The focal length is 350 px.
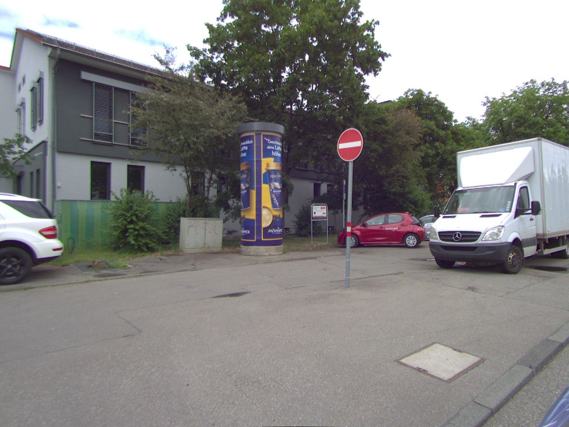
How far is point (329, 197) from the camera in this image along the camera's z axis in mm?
21929

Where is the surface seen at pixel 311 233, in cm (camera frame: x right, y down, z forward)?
(155, 113, 2015)

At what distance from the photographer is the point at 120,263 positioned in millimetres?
9618

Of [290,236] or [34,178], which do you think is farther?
[290,236]

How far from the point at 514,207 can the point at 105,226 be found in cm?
1211

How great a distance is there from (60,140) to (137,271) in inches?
345

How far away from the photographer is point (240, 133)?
1199 cm

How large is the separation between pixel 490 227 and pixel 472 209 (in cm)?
120

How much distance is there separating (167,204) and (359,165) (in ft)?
36.4

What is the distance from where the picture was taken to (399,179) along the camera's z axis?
18.7 metres

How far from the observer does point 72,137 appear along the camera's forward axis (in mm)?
14817

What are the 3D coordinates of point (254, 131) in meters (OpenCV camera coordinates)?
(-0.95, -2.54, 11.42)

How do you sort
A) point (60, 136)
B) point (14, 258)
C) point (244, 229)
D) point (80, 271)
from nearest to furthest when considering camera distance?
point (14, 258) < point (80, 271) < point (244, 229) < point (60, 136)

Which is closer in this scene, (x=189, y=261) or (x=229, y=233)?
(x=189, y=261)

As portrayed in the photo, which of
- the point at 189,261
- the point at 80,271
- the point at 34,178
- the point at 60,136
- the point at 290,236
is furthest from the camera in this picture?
the point at 290,236

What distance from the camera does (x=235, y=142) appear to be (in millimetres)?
13183

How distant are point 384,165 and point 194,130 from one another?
34.6 feet

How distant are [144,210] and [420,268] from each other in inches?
341

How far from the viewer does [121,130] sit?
16.1 m

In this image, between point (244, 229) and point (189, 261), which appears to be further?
point (244, 229)

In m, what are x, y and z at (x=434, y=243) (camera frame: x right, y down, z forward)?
(3.91, 0.77, 9.08)

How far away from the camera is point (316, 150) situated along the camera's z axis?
49.9 ft

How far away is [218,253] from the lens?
37.7 feet
